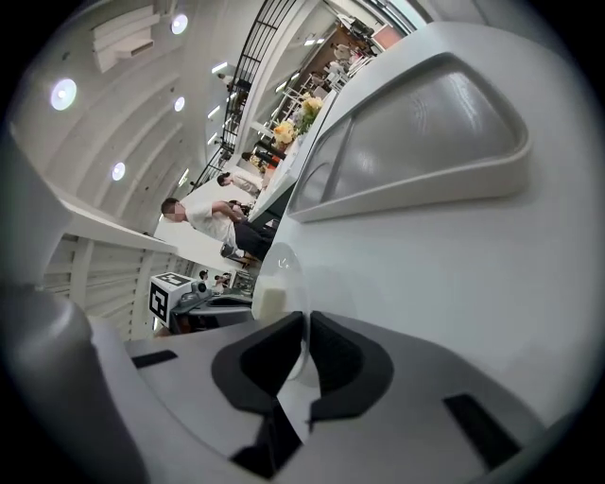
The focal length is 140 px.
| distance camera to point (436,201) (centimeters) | 8.2 |
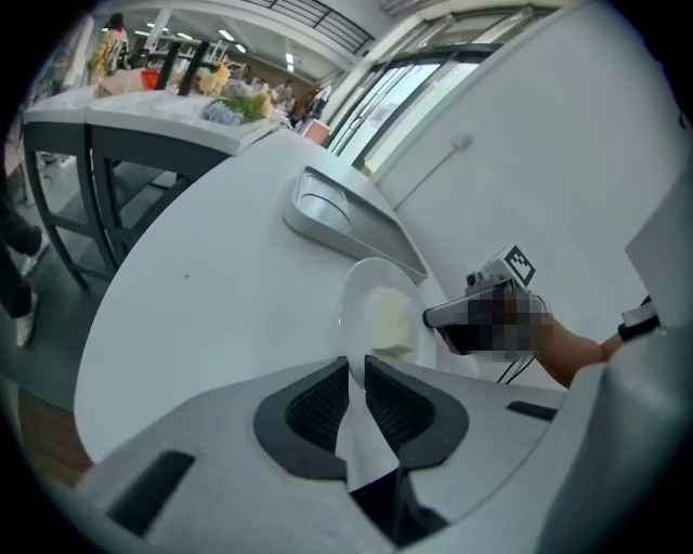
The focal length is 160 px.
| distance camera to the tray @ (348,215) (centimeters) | 30.0 |
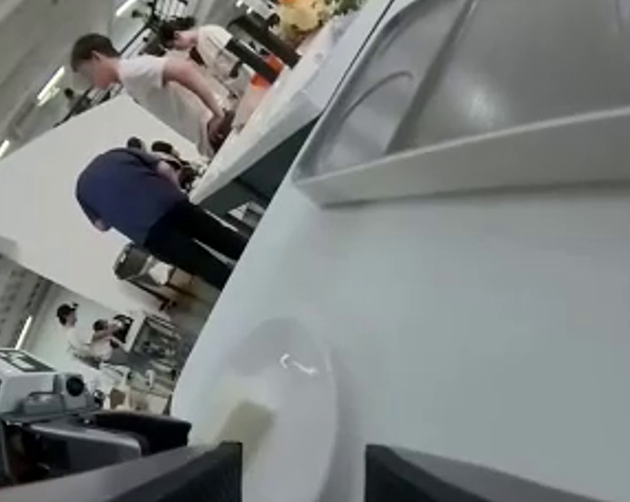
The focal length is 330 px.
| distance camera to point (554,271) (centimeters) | 10.2 |
